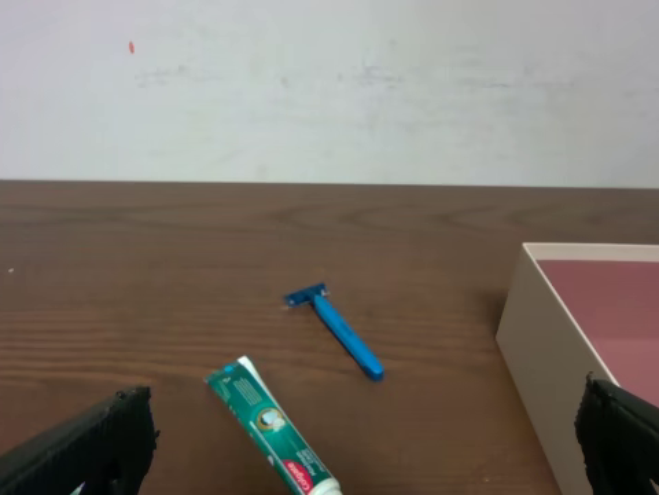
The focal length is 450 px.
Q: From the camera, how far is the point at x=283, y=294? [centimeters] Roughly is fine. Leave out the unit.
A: 41
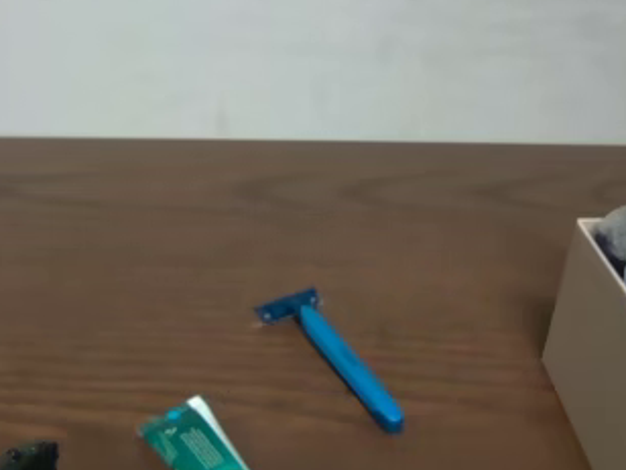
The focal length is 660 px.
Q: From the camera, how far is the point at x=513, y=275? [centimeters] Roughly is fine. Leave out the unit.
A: 44
